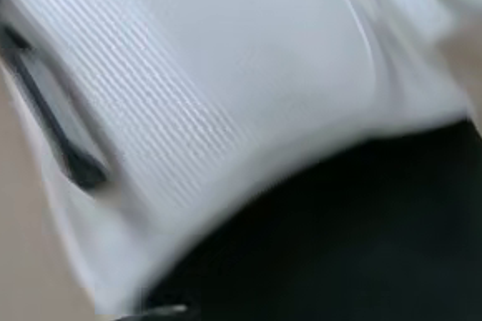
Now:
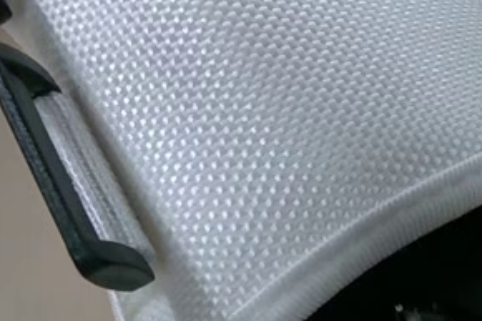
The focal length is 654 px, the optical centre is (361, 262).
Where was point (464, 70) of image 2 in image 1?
[321, 47]
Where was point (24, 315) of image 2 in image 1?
out of view
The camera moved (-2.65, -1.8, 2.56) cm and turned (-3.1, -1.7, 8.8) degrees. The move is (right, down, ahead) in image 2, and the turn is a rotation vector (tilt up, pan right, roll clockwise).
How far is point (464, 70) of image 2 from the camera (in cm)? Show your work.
In image 1: (321, 47)
Lens distortion: small
Corrected for the turn = (321, 47) rotated by (3.1, 1.7, -8.8) degrees = (304, 15)
Shift in x = 304 - 464 = -160 px
Pixels from centre = 304 - 361 = -57 px
Depth = (focal length * move right - pixels from centre * move ahead) / shift = (654 * (-2.65) - (-57) * 2.56) / (-160) = (-1733.1 - (-145.92)) / (-160) = -1587.18 / (-160) = 9.9 cm
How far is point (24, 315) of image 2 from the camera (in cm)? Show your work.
In image 1: out of view, so can't triangulate
Depth ≈ 14.0 cm
